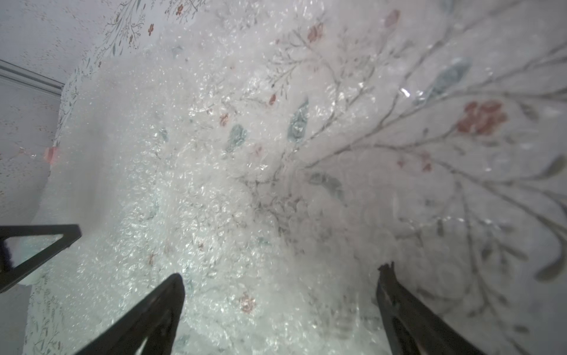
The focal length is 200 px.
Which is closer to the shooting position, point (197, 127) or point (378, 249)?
point (378, 249)

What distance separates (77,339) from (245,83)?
16.24 inches

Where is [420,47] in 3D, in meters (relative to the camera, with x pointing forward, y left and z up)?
(0.104, -0.073, 0.062)

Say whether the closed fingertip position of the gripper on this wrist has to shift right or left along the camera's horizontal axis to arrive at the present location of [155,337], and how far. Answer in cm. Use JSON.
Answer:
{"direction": "left", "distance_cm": 5.2}

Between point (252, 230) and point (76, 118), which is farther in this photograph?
point (76, 118)

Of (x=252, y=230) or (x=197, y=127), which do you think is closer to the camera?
(x=252, y=230)

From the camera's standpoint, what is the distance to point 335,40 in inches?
5.15

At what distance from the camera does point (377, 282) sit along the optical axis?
10.0cm

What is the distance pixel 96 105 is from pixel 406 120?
1.699ft

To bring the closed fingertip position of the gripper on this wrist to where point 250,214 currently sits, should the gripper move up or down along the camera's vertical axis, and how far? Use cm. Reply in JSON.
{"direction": "up", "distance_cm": 2.2}

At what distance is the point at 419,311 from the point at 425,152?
6.5cm

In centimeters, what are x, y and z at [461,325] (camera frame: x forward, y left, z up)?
(8.3, -7.6, -5.9)

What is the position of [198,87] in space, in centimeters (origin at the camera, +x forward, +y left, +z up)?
(20.7, 8.6, 8.4)

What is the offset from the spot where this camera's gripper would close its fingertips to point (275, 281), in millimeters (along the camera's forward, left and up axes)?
(36, 4, -15)

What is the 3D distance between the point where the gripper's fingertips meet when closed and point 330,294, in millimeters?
34

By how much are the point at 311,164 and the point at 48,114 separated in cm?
85.8

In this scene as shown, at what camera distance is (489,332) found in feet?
0.257

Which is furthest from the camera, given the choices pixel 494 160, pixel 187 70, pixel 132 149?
pixel 132 149

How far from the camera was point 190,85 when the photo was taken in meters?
0.216

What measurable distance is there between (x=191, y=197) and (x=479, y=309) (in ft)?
0.664

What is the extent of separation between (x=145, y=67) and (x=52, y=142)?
0.575 m

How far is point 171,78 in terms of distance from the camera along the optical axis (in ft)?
0.788

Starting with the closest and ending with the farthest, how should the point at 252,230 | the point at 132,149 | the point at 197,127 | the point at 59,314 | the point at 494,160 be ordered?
the point at 494,160, the point at 252,230, the point at 197,127, the point at 132,149, the point at 59,314

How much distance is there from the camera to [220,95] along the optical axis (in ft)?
0.613

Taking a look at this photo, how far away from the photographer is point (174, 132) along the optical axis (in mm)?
220

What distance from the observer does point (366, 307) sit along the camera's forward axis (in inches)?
4.00

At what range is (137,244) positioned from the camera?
0.232 meters
